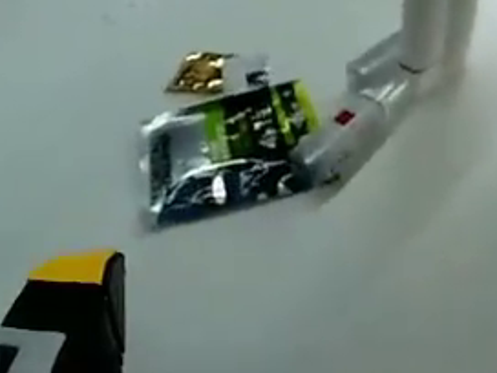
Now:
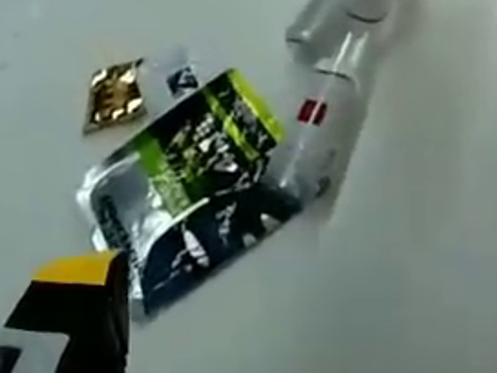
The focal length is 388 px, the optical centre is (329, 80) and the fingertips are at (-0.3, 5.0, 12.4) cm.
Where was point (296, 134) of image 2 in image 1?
[330, 131]
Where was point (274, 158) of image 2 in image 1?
[305, 142]
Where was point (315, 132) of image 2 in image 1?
[342, 131]
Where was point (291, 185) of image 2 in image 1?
[310, 165]
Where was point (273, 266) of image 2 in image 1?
[273, 221]
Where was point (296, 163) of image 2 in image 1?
[320, 147]
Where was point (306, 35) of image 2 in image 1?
[362, 71]
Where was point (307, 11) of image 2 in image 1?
[369, 54]
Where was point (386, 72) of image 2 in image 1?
[416, 115]
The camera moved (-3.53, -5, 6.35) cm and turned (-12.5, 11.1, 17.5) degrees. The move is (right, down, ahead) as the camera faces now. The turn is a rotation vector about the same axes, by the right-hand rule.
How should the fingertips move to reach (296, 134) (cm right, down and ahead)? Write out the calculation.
Same point in image 1: (330, 131)
Lens distortion: small
Without the rotation = (330, 131) rotated by (12.5, -11.1, -17.5) degrees = (258, 56)
Disparity in y = 56 - 134 = -78 px
Pixels from centre = 56 - 80 = -24 px
Depth = (focal length × move down - pixels from centre × move ahead) / disparity = (388 × (-5) - (-24) × 6.35) / (-78) = (-1940 - (-152.4)) / (-78) = -1787.6 / (-78) = 22.9 cm
Right of the camera = (x - centre x) × depth / focal length = (296 - 329) × 22.9 / 388 = -1.9 cm
Down from the camera = (y - centre y) × depth / focal length = (134 - 80) × 22.9 / 388 = 3.2 cm
Offset = (right, down, depth) - fingertips = (-1.9, 3.2, 22.9) - (-0.3, 5.0, 12.4) = (-1.6, -1.8, 10.5) cm
Between the fingers? no
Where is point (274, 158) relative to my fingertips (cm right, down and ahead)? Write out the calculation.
Same point in image 1: (305, 142)
Lens distortion: small
Without the rotation = (305, 142) rotated by (12.5, -11.1, -17.5) degrees = (237, 74)
Disparity in y = 74 - 158 = -84 px
Pixels from centre = 74 - 80 = -6 px
Depth = (focal length × move down - pixels from centre × move ahead) / disparity = (388 × (-5) - (-6) × 6.35) / (-84) = (-1940 - (-38.1)) / (-84) = -1901.9 / (-84) = 22.6 cm
Right of the camera = (x - centre x) × depth / focal length = (274 - 329) × 22.6 / 388 = -3.2 cm
Down from the camera = (y - centre y) × depth / focal length = (158 - 80) × 22.6 / 388 = 4.5 cm
Offset = (right, down, depth) - fingertips = (-3.2, 4.5, 22.6) - (-0.3, 5.0, 12.4) = (-2.9, -0.5, 10.2) cm
Between the fingers? no
